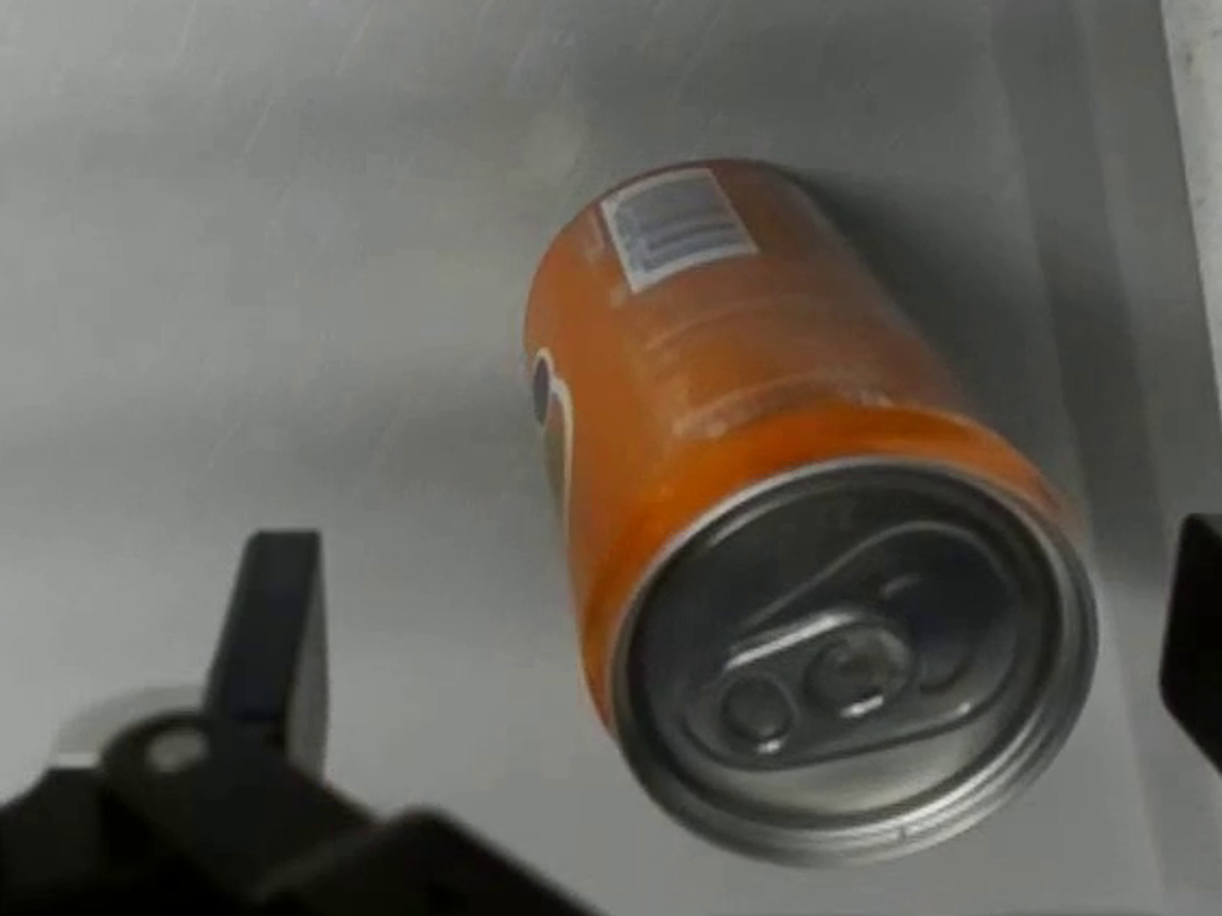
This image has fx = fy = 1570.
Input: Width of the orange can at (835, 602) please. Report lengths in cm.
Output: I'd put it at 5.5cm.
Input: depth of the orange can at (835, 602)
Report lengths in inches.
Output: Approximately 6.8in.
